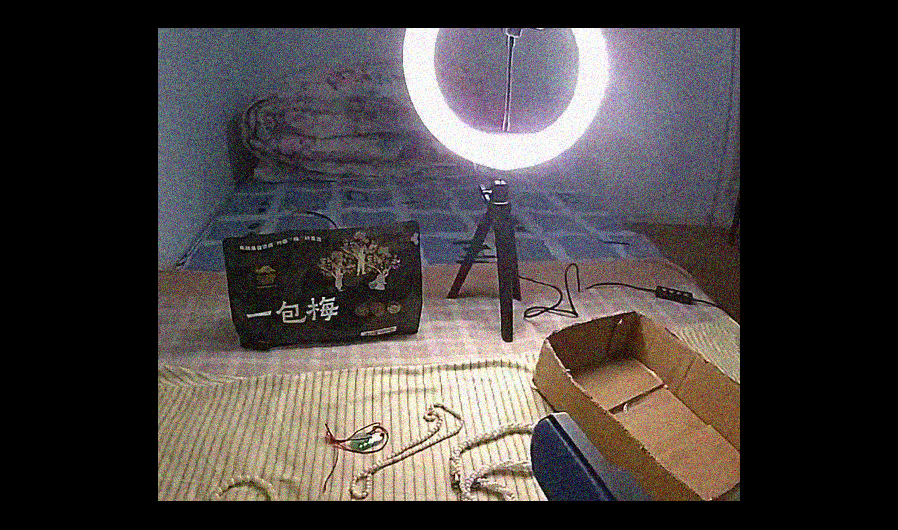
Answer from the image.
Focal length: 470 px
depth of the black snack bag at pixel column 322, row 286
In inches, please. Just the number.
21.6
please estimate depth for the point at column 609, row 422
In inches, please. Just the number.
15.7
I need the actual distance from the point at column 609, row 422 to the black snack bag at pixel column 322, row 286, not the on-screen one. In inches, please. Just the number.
14.1
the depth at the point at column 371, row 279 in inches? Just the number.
22.4
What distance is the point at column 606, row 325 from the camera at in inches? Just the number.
22.0
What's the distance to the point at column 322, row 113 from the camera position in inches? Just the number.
47.8
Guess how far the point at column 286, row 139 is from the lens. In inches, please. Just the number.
47.6
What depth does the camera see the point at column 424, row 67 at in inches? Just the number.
19.3
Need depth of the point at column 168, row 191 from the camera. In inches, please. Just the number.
29.5
